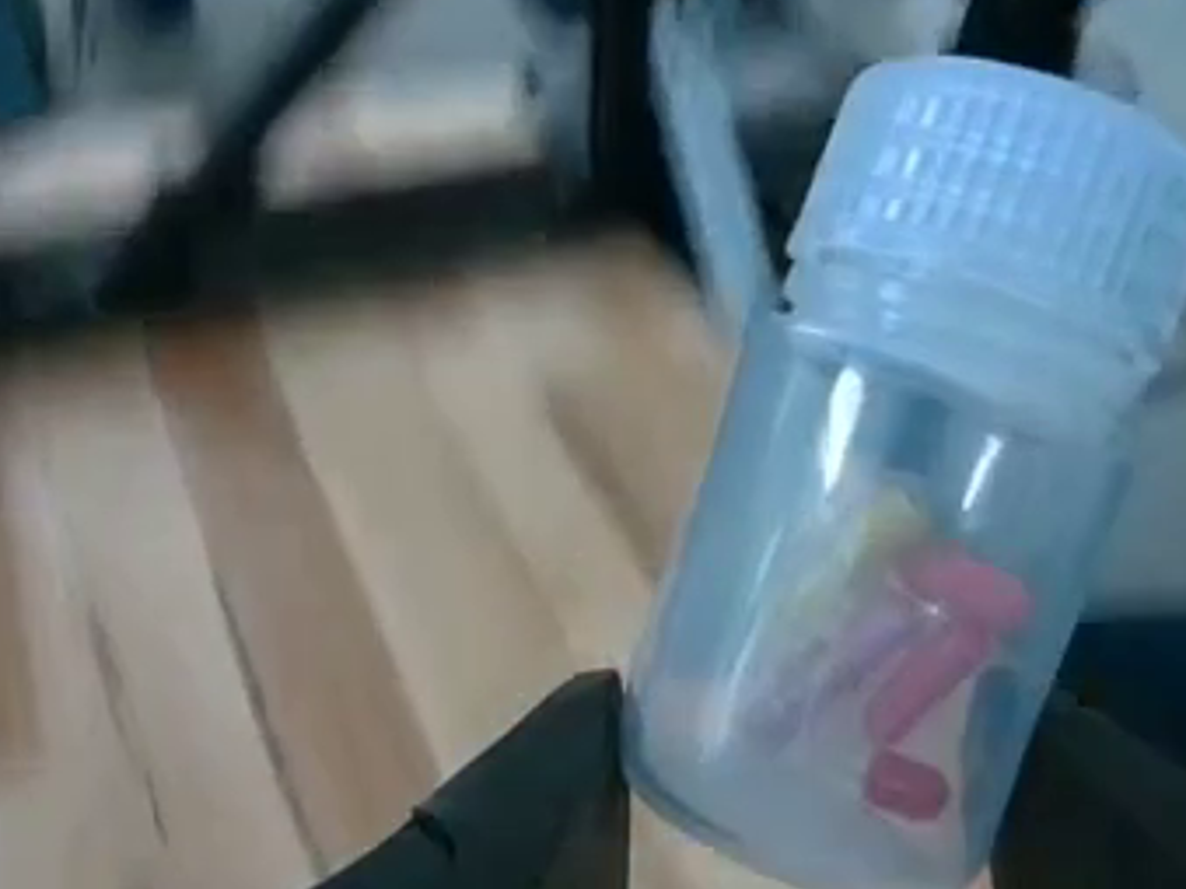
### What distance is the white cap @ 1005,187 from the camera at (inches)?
3.4 inches

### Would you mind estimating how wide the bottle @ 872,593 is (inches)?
1.3 inches

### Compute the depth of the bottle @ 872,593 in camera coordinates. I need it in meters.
0.089 meters

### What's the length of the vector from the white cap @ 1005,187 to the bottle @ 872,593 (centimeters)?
3.3 centimeters

